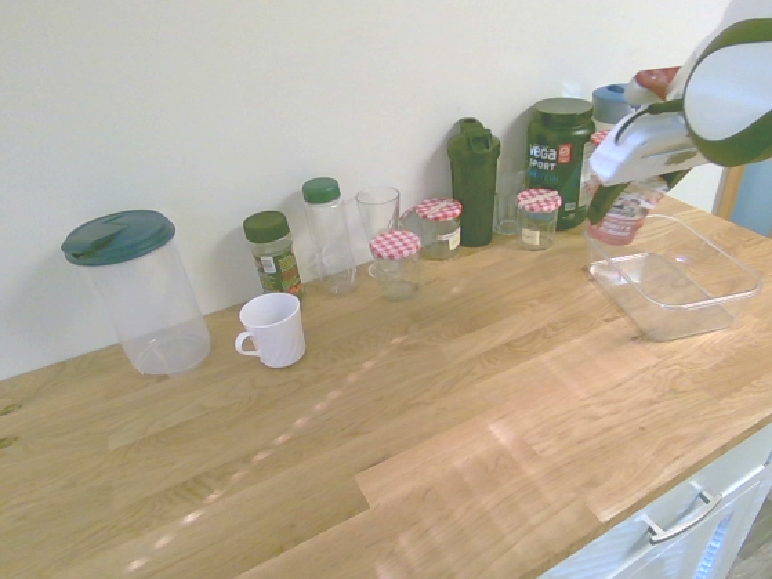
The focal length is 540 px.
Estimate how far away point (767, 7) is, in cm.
45.3
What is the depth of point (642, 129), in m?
0.540
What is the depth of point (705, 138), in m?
0.437
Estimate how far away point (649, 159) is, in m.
0.574
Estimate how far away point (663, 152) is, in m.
0.573
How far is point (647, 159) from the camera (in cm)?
57.2
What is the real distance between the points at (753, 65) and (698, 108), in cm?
5.0
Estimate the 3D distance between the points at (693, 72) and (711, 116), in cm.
15.3
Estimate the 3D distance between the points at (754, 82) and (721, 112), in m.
0.029
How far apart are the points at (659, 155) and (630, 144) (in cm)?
4.3
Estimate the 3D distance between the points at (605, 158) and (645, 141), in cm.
5.2
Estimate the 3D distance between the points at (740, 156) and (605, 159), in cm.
18.3
